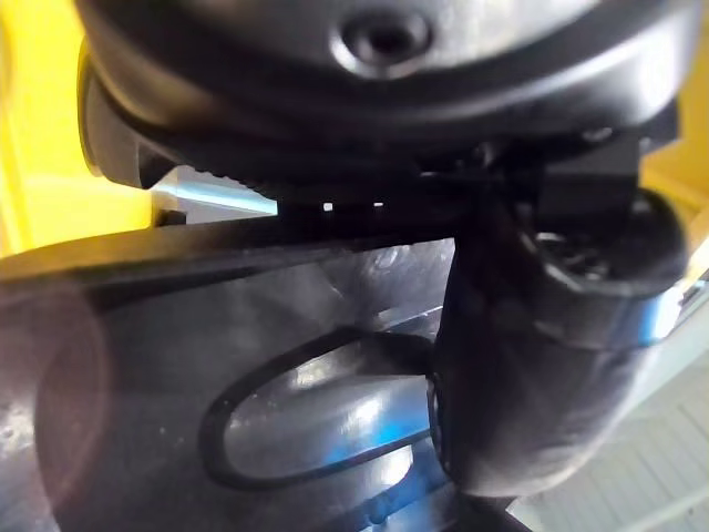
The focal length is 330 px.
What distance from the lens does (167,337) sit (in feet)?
0.221

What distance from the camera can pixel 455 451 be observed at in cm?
8.2

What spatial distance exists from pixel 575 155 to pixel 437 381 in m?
0.058

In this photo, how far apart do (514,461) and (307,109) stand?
0.078 metres

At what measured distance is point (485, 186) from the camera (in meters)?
0.060

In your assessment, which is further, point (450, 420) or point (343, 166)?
point (450, 420)

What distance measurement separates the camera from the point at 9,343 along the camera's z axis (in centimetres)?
5.7

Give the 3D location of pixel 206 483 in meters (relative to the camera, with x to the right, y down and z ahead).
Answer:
(-0.043, 0.052, 0.088)

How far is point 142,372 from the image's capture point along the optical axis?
0.223ft

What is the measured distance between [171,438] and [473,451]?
0.070m

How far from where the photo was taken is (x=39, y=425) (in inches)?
2.50

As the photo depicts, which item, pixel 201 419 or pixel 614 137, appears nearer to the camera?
pixel 614 137

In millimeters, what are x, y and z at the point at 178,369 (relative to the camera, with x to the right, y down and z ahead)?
(-41, 18, 71)

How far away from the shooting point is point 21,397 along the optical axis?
0.060 metres

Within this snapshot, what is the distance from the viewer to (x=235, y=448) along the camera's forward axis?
0.086m

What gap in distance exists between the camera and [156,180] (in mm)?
103

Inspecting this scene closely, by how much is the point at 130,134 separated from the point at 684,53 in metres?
0.112

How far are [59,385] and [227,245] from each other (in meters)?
0.041

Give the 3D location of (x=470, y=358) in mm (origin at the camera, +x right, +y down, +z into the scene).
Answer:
(21, 15, 69)

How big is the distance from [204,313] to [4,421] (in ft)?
0.135
